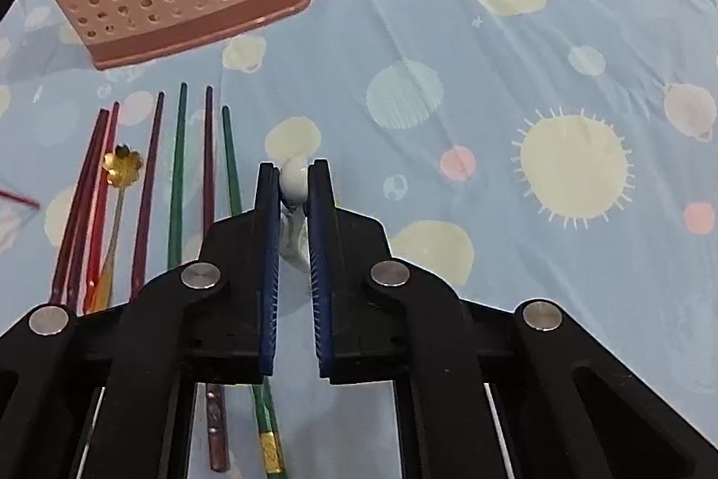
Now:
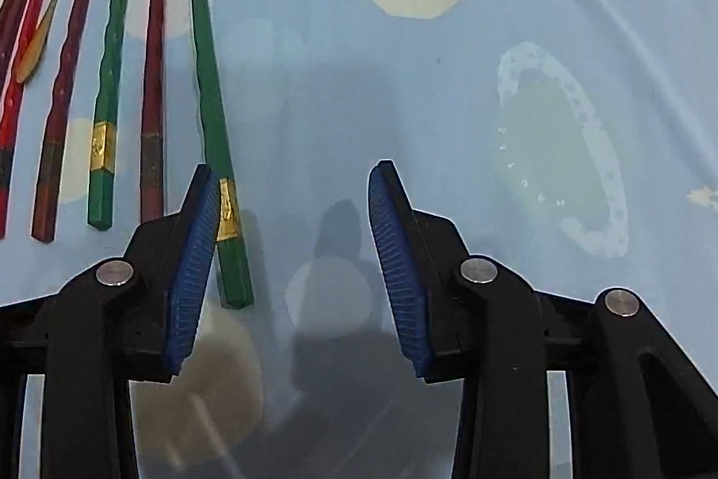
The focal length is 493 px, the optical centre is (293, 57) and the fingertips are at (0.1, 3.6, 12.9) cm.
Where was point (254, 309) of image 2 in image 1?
out of view
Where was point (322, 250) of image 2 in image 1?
out of view
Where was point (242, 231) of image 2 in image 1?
[284, 466]
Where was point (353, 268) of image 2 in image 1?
out of view
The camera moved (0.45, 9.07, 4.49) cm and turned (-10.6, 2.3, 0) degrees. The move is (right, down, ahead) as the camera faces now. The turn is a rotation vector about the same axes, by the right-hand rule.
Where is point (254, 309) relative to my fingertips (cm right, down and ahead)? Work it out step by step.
Match in image 1: out of view, so can't triangulate
Depth by eye ≈ 12.7 cm
Right of the camera ≈ -1.1 cm
Down from the camera ≈ 7.2 cm
From the fingertips = (right, down, depth) - fingertips = (-1.1, 7.2, 12.7) - (0.1, 3.6, 12.9) = (-1.2, 3.6, -0.2) cm
If I closed now, would that point be between the fingertips? no
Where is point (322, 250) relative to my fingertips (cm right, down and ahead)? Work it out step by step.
Match in image 1: out of view, so can't triangulate
Depth by eye ≈ 13.3 cm
Right of the camera ≈ 0.8 cm
Down from the camera ≈ 5.5 cm
From the fingertips = (right, down, depth) - fingertips = (0.8, 5.5, 13.3) - (0.1, 3.6, 12.9) = (0.7, 1.9, 0.4) cm
If I closed now, would that point be between the fingertips? no
